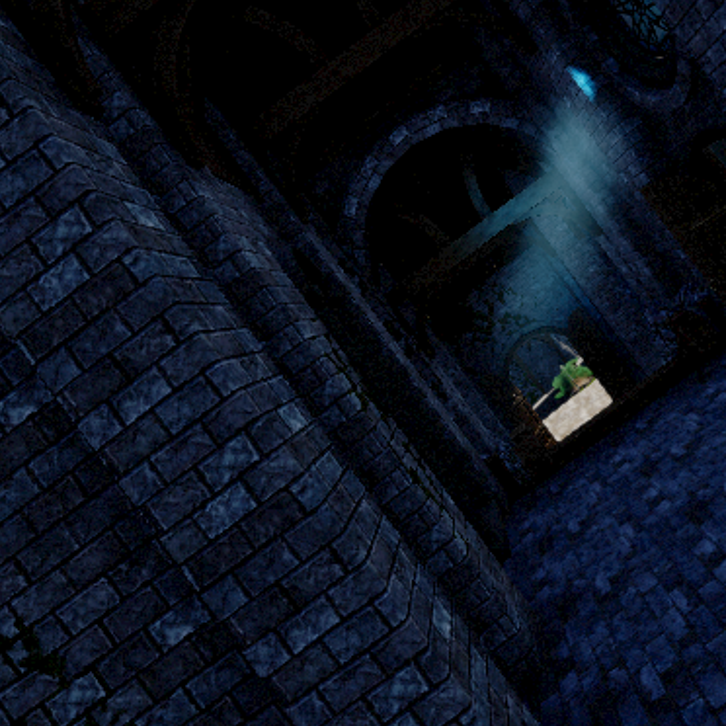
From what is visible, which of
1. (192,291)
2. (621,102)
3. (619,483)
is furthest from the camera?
(621,102)

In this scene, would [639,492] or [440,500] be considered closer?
[440,500]

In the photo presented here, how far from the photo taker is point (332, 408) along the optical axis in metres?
5.31

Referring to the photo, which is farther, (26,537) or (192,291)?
(26,537)

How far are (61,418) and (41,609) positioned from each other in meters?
1.11

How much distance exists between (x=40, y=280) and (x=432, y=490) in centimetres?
355

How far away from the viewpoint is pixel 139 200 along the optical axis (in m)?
3.97

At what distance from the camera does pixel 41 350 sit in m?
3.57

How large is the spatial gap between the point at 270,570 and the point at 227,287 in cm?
261

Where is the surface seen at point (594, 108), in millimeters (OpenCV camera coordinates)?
(3338, -3678, 8323)

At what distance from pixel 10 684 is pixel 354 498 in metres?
2.22

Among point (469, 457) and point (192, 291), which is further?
point (469, 457)

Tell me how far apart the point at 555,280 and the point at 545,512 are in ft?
45.6

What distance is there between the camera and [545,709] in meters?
4.91

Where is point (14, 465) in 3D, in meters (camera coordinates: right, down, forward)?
(-1.96, 0.56, 3.98)

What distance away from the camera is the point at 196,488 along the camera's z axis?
3.51 metres

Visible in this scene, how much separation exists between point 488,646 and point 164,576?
2.80 meters

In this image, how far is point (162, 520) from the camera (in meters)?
3.55

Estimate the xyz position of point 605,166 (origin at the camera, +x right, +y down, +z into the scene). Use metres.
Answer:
(4.32, -3.49, 10.31)

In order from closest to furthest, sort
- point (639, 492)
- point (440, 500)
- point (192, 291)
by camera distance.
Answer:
1. point (192, 291)
2. point (440, 500)
3. point (639, 492)

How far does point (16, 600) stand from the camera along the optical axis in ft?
13.3

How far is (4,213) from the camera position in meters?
3.53

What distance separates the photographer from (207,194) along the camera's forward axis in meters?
5.56
